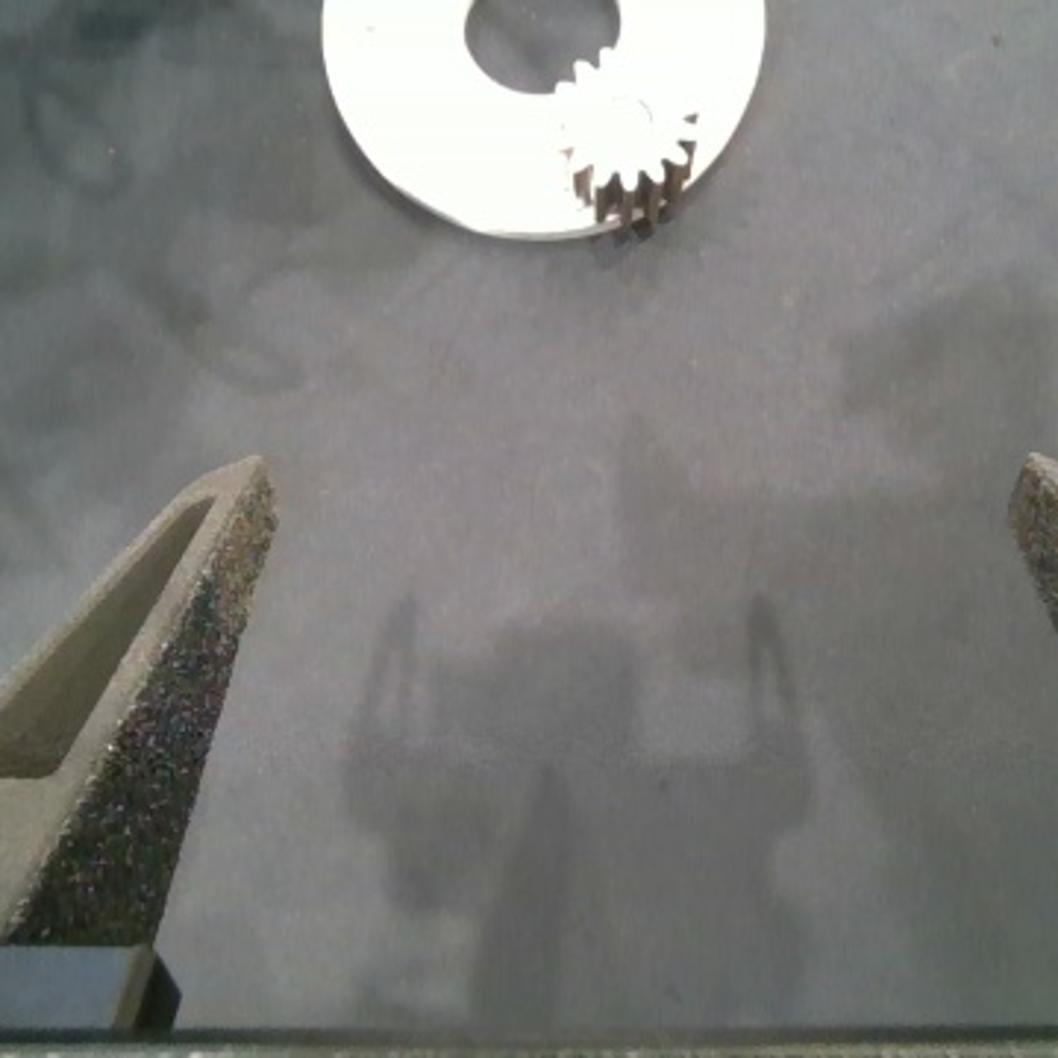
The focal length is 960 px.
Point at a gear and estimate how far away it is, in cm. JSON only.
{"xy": [630, 148], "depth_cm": 25.6}
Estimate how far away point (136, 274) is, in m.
0.300
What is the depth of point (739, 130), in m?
0.297
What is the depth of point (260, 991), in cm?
27.5
